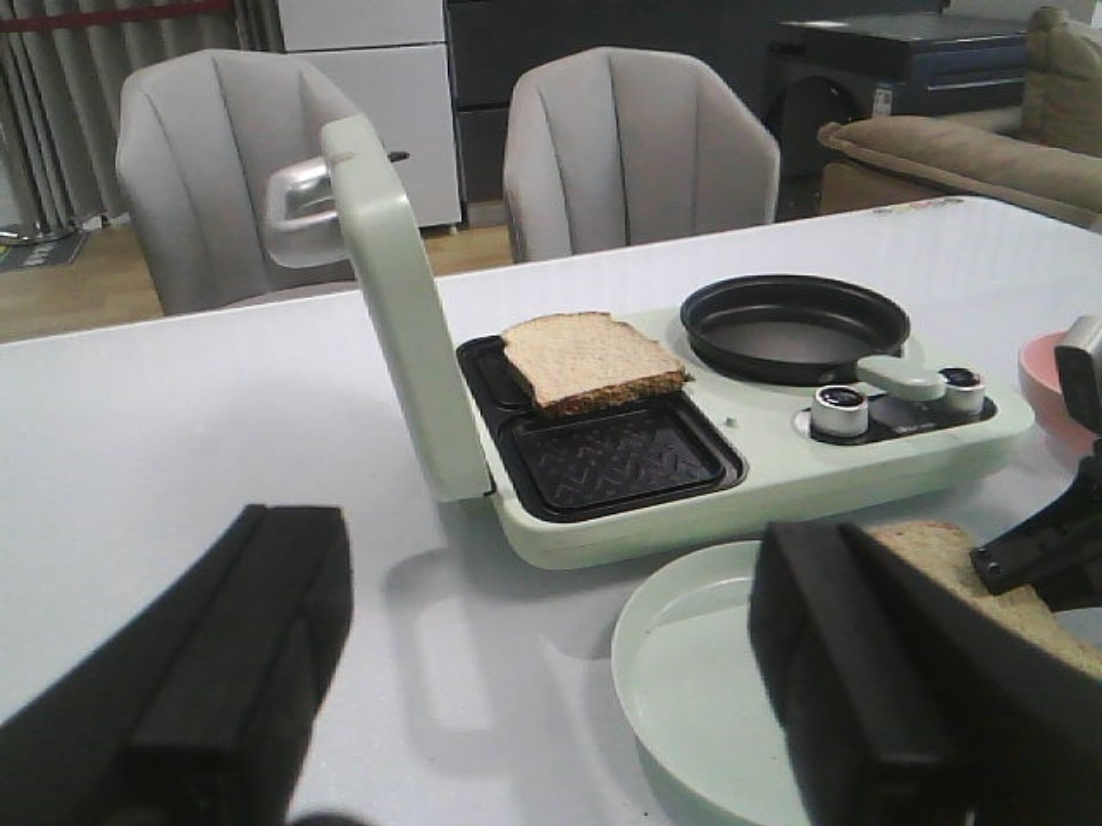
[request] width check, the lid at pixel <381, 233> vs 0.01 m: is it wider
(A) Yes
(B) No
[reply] A
